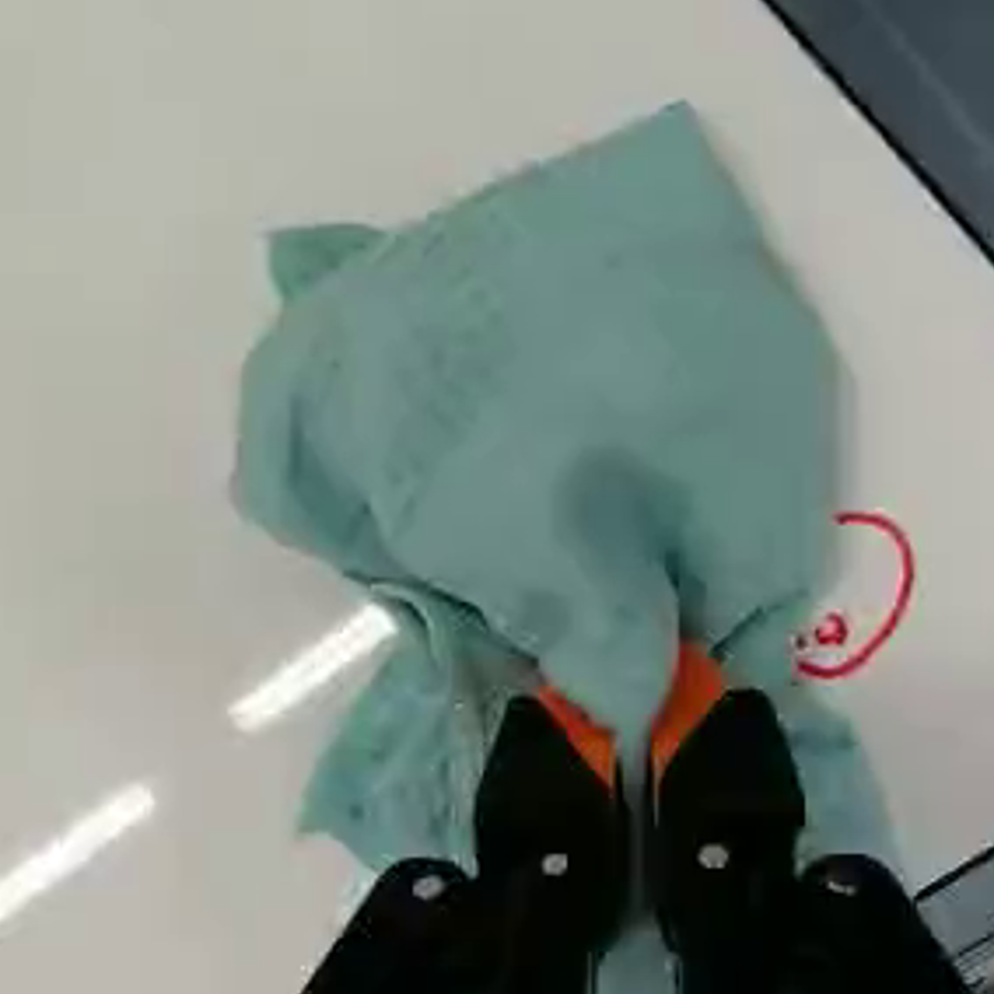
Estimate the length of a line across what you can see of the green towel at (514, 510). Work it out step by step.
Real size: about 12.7 cm
Edges: (279, 536), (835, 475)
Size in pixels = sqrt((835 - 279)^2 + (536 - 475)^2) = 559 px
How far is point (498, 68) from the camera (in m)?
0.232
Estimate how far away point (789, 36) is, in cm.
21.3
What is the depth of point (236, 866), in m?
0.251
